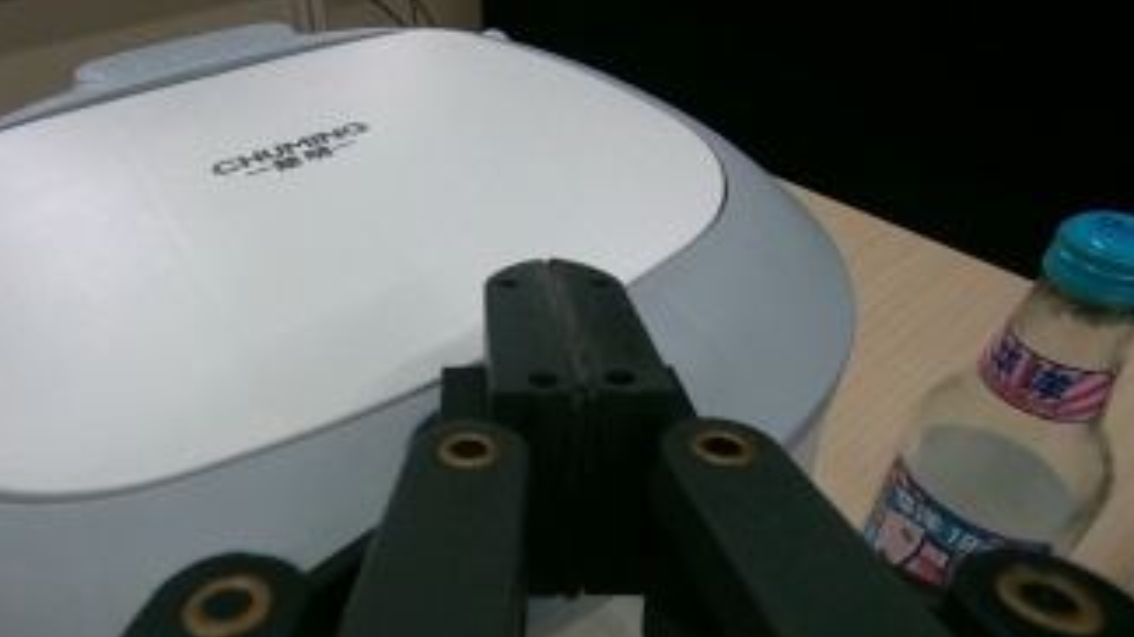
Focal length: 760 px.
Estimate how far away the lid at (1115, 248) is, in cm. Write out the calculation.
Physical size ~ 2.7 cm
Edges: (1091, 299), (1133, 214)
Apparent size = sqrt((1133 - 1091)**2 + (299 - 214)**2) = 95 px
Distance from the camera = focal length * physical size / apparent size = 760 * 2.7 / 95 = 21.6 cm
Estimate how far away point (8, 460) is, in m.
0.107
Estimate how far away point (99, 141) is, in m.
0.184
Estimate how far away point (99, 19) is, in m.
1.362
